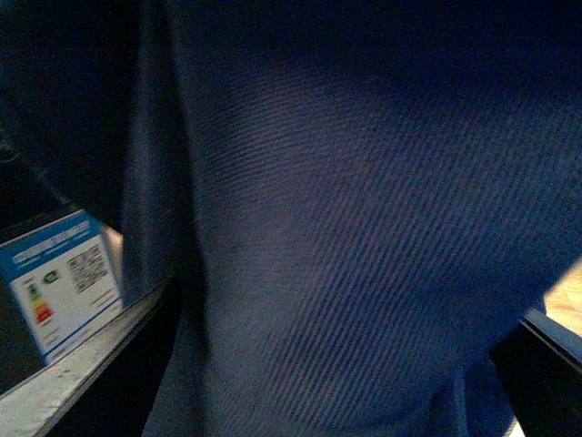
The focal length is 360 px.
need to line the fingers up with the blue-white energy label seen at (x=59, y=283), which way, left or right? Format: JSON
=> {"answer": "left"}
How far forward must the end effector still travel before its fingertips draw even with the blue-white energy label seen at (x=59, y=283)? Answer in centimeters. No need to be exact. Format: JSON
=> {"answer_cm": 10}
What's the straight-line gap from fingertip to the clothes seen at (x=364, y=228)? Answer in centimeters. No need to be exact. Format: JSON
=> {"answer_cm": 4}
